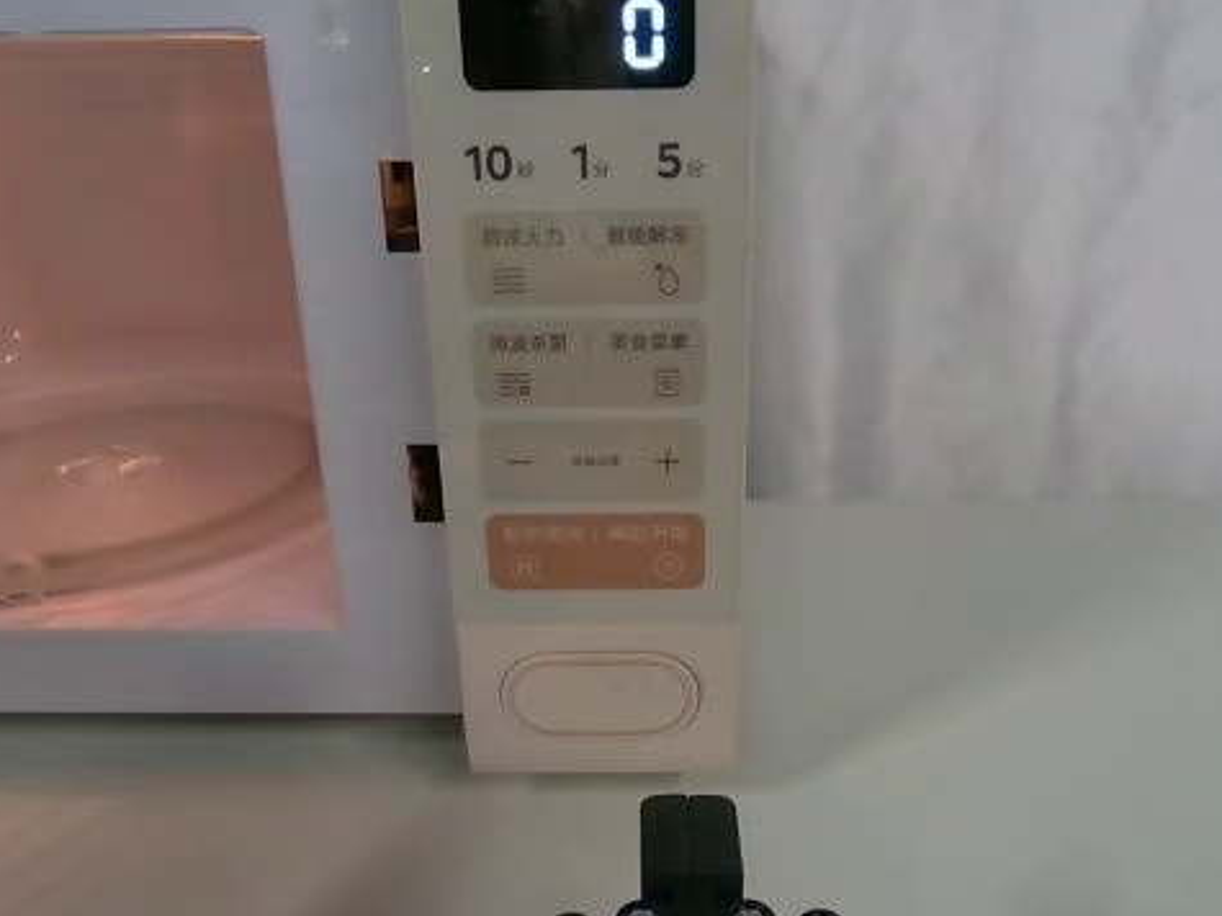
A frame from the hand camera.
[INFO] the button at (600,698) overall length (metres): 0.057
